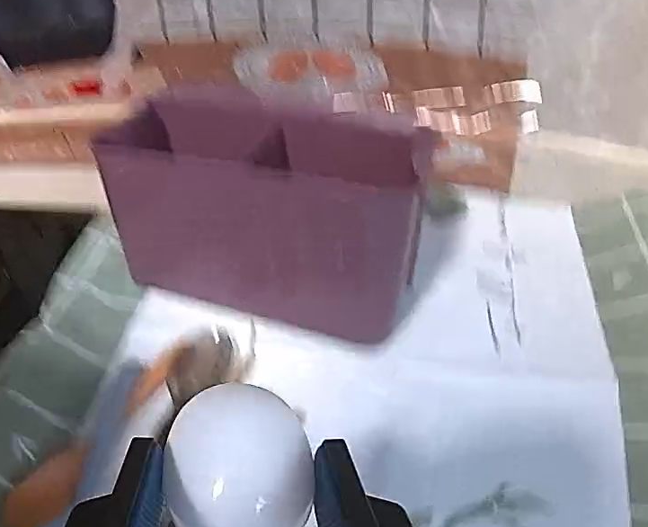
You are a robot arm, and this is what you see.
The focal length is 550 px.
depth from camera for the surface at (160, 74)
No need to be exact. About 43 centimetres.
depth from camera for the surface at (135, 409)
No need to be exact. About 28 centimetres.
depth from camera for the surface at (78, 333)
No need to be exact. About 31 centimetres.
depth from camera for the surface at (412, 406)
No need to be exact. About 29 centimetres.
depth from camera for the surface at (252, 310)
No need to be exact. About 33 centimetres.
